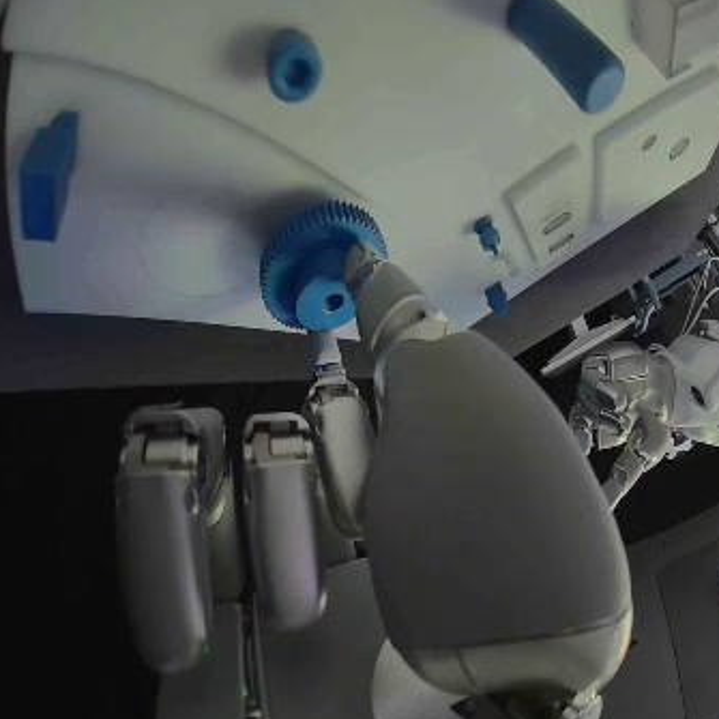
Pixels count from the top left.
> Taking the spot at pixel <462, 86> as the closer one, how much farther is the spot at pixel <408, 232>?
roughly 2.9 inches
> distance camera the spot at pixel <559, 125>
roughly 4.3 inches
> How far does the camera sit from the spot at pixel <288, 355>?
roughly 10.9 inches
